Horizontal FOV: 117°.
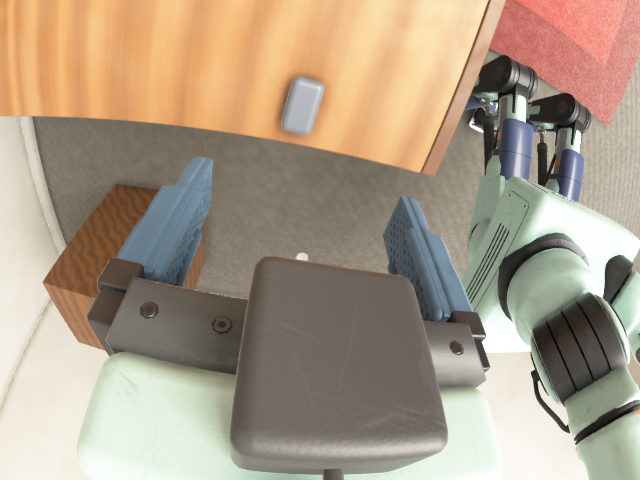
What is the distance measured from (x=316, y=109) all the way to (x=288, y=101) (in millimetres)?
22

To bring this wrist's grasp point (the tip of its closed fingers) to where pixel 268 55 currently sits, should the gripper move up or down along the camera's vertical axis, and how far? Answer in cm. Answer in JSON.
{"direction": "up", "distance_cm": 11.6}

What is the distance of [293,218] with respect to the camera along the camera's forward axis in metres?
1.220

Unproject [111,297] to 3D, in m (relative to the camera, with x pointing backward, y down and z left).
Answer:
(-0.073, 0.016, 0.058)

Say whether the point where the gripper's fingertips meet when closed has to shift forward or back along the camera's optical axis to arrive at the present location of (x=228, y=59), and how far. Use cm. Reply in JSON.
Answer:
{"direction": "forward", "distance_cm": 4.4}

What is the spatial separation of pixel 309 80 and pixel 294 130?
4.1 cm

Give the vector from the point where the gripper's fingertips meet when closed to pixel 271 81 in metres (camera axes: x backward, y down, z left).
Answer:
(-0.058, -0.100, 0.029)

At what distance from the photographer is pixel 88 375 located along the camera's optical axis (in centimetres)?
100.7

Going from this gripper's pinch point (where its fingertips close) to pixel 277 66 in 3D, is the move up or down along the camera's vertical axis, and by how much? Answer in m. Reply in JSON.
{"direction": "up", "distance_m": 0.109}

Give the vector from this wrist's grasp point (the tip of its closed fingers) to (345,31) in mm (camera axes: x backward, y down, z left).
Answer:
(-33, -129, -26)

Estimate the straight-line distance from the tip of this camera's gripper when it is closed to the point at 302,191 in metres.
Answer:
0.998

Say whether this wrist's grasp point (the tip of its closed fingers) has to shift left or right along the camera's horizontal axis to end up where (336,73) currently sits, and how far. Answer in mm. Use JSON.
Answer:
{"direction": "right", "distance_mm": 20}

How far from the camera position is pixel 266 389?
0.037 m

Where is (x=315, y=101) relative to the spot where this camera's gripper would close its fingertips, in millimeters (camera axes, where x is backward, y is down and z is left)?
(-59, -82, -5)

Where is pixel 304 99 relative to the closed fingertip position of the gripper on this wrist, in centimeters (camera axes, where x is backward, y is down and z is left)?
(-5.7, -8.3, 0.3)

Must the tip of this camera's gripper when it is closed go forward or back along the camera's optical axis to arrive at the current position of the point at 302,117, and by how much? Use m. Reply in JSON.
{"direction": "forward", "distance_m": 0.067}

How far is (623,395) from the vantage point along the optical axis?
0.163 metres

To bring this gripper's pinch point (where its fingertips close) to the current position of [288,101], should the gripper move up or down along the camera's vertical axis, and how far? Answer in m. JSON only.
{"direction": "up", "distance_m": 0.083}

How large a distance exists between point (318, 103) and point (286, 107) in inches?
0.96

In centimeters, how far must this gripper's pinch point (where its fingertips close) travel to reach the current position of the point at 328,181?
97.7
